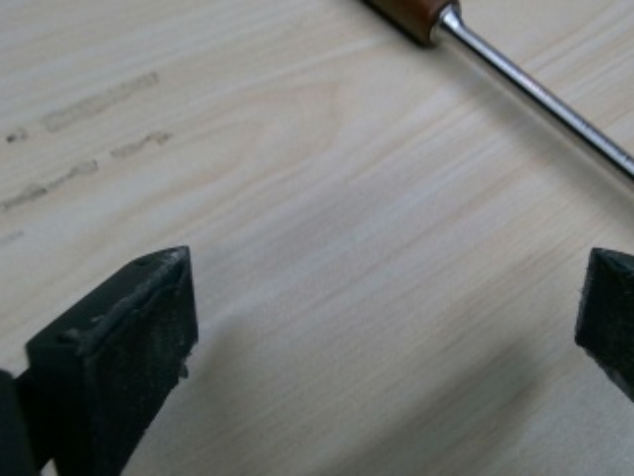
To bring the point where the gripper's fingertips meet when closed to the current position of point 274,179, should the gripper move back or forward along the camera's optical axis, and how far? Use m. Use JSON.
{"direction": "forward", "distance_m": 0.020}

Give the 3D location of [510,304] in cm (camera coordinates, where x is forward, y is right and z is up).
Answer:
(11.1, 5.2, -1.8)

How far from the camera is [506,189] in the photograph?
127 millimetres

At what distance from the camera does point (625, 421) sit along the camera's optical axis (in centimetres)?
9.7

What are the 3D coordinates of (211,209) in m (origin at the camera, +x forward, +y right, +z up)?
(0.127, -0.031, 0.008)

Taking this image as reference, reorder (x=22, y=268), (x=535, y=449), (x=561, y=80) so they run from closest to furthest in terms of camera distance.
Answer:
(x=535, y=449), (x=22, y=268), (x=561, y=80)

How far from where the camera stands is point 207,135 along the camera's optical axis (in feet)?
0.459

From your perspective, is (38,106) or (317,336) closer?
(317,336)

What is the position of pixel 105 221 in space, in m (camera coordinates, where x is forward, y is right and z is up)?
(0.127, -0.060, 0.005)

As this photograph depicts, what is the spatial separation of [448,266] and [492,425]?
41 mm

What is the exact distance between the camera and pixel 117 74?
15.4cm

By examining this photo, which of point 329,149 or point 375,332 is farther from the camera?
point 329,149

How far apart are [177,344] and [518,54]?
15.1cm

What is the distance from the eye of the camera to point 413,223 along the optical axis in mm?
123

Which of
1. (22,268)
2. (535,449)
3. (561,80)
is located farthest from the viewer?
(561,80)

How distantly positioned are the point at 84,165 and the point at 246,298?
0.225 ft

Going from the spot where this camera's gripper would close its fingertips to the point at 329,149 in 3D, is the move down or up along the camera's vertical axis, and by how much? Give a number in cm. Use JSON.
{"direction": "up", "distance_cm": 3.4}

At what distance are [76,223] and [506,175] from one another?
5.05 inches

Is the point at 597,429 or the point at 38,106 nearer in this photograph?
the point at 597,429

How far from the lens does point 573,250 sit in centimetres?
11.7

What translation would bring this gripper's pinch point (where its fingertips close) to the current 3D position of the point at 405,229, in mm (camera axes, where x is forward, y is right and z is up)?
(11, 7, 9)

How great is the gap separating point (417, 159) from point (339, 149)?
0.96 inches

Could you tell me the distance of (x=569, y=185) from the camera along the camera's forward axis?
12.6 centimetres

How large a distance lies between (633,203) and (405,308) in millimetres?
79

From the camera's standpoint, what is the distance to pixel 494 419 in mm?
99

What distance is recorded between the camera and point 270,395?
10.4 cm

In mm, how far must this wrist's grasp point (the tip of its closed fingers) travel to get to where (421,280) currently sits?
12
